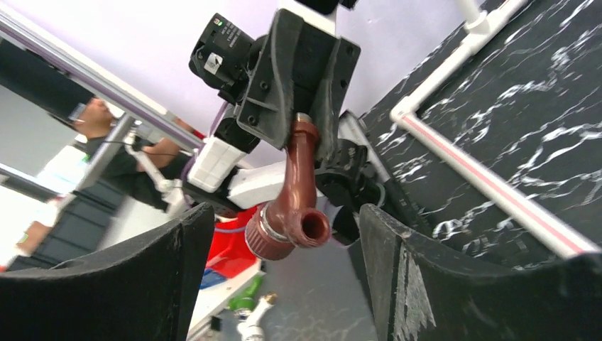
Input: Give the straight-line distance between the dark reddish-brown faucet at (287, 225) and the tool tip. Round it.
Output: The dark reddish-brown faucet at (287, 225) is 3 centimeters away.
